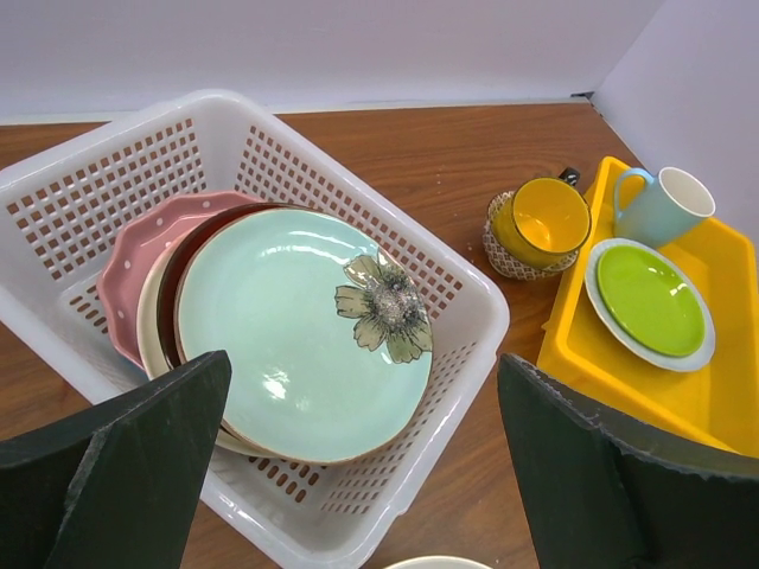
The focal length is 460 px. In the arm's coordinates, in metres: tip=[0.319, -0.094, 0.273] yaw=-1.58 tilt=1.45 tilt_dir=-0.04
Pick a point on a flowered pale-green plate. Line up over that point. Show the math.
Flowered pale-green plate: pixel (320, 323)
Where the gripper would land: (283, 502)
Offset right in the image ≈ 0.007 m
Offset up in the image ≈ 0.117 m
Image right, in the arm's axes = (cos(yaw), sin(yaw)) = (cos(-1.58), sin(-1.58)) = (-0.009, -1.000)
Image up, in the arm's axes = (-sin(yaw), cos(yaw)) = (1.000, -0.009)
Move = offset right * image right + offset up * image up = 0.007 * (-0.009, -1.000) + 0.117 * (1.000, -0.009) = (0.117, -0.008) m
Goal = tip + move = (0.319, -0.094) + (0.117, -0.008) = (0.436, -0.102) m
Length of the move = sqrt(0.117^2 + (-0.008)^2) = 0.117 m
Lined up before the move (within 0.02 m)? 0.117 >= 0.02, so no
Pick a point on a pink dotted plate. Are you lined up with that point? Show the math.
Pink dotted plate: pixel (140, 242)
Where the gripper would land: (283, 502)
Offset right in the image ≈ -0.145 m
Offset up in the image ≈ 0.184 m
Image right, in the arm's axes = (cos(yaw), sin(yaw)) = (cos(-1.58), sin(-1.58)) = (-0.009, -1.000)
Image up, in the arm's axes = (-sin(yaw), cos(yaw)) = (1.000, -0.009)
Move = offset right * image right + offset up * image up = -0.145 * (-0.009, -1.000) + 0.184 * (1.000, -0.009) = (0.185, 0.143) m
Goal = tip + move = (0.319, -0.094) + (0.185, 0.143) = (0.504, 0.049) m
Length of the move = sqrt(0.185^2 + 0.143^2) = 0.234 m
Lined up (within 0.02 m)? 0.234 >= 0.02, so no
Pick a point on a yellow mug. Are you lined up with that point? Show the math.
Yellow mug: pixel (541, 225)
Where the gripper would land: (283, 502)
Offset right in the image ≈ 0.248 m
Offset up in the image ≈ 0.293 m
Image right, in the arm's axes = (cos(yaw), sin(yaw)) = (cos(-1.58), sin(-1.58)) = (-0.009, -1.000)
Image up, in the arm's axes = (-sin(yaw), cos(yaw)) = (1.000, -0.009)
Move = offset right * image right + offset up * image up = 0.248 * (-0.009, -1.000) + 0.293 * (1.000, -0.009) = (0.291, -0.251) m
Goal = tip + move = (0.319, -0.094) + (0.291, -0.251) = (0.610, -0.345) m
Length of the move = sqrt(0.291^2 + (-0.251)^2) = 0.384 m
Lined up (within 0.02 m)? 0.384 >= 0.02, so no
